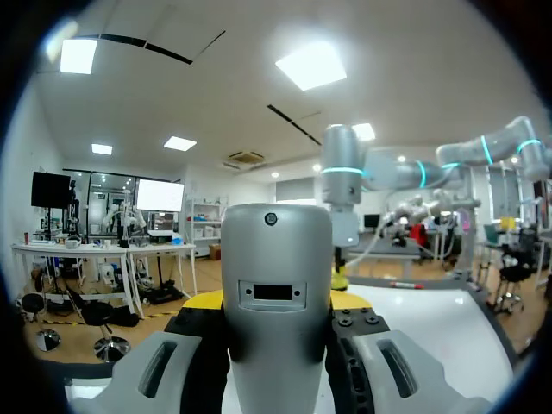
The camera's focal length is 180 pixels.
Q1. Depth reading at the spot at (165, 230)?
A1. Roughly 1.92 meters from the viewpoint.

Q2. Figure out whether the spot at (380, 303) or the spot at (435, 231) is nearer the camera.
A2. The spot at (380, 303).

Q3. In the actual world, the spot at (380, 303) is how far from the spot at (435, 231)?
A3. It's about 4.19 meters.

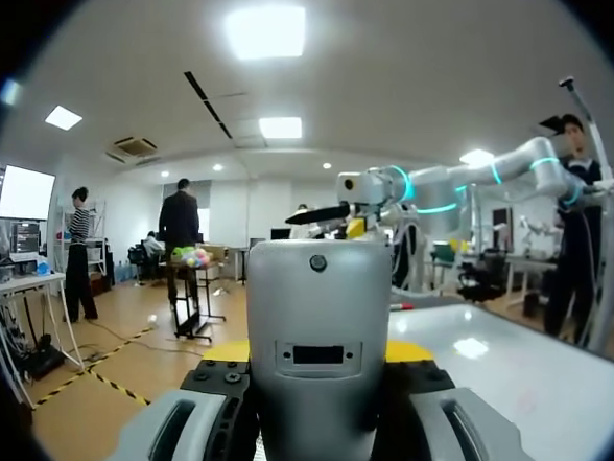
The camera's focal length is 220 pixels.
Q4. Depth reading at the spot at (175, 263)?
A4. Roughly 1.71 meters from the viewpoint.

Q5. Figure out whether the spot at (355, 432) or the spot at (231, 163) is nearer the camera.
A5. The spot at (355, 432).

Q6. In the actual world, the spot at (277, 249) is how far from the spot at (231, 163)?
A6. It's about 4.79 meters.

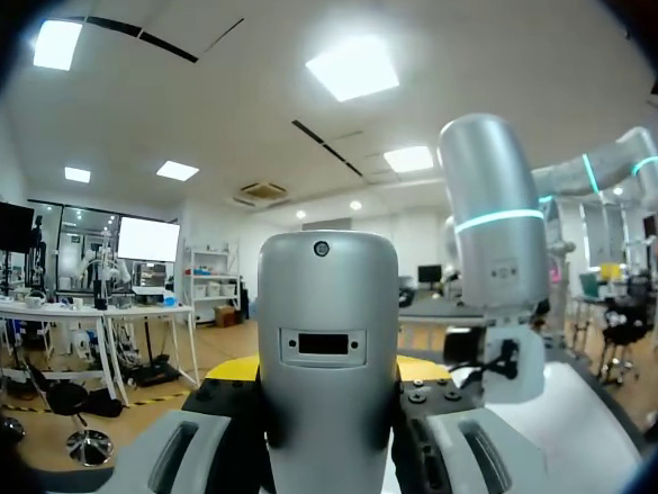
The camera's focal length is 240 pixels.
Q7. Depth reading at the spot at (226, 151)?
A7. Roughly 2.81 meters from the viewpoint.

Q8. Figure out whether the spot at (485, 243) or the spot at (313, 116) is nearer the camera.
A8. The spot at (485, 243).

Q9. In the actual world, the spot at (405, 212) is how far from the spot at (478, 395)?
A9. It's about 5.28 meters.

